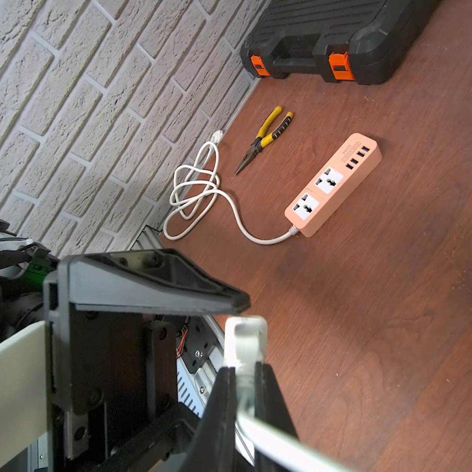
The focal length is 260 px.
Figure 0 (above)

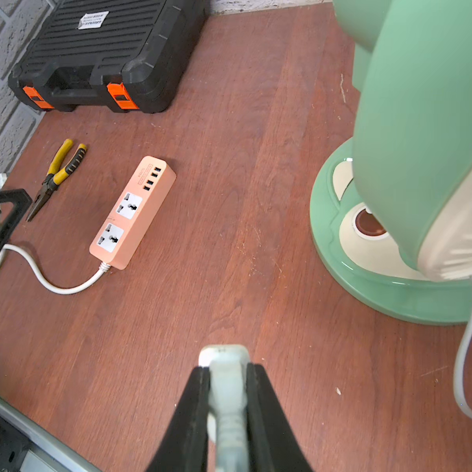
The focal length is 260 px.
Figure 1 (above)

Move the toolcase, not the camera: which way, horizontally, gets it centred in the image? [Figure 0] left
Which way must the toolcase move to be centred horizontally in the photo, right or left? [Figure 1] right
